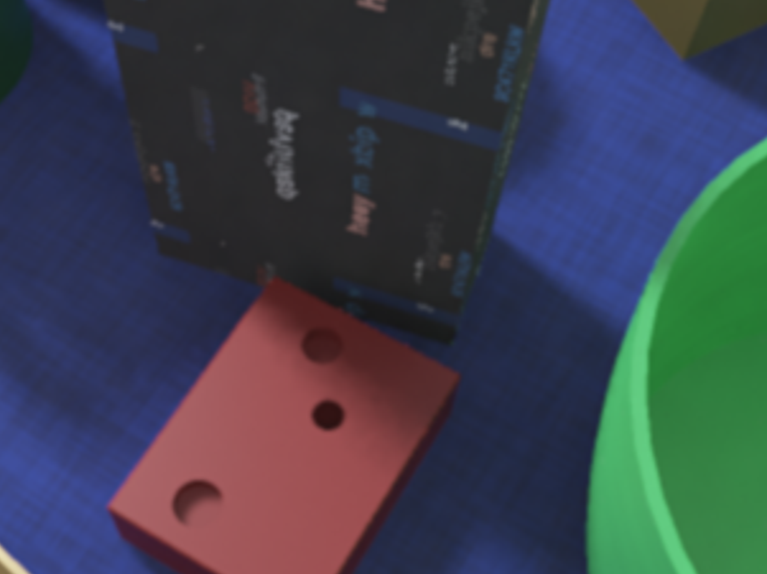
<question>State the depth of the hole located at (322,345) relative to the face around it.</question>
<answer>around 0.5 centimeters</answer>
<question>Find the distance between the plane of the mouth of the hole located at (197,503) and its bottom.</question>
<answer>around 0.4 centimeters</answer>
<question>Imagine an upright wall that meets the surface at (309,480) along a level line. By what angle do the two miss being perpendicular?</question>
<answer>around 0°</answer>
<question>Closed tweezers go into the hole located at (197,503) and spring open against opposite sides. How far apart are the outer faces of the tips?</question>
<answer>around 1.1 centimeters</answer>
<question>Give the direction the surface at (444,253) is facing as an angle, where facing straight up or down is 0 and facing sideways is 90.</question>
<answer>around 90°</answer>
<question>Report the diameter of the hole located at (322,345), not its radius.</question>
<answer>around 1.0 centimeters</answer>
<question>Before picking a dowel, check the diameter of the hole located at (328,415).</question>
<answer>around 0.8 centimeters</answer>
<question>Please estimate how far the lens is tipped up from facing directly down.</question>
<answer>around 30°</answer>
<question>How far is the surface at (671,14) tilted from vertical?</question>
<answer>around 0°</answer>
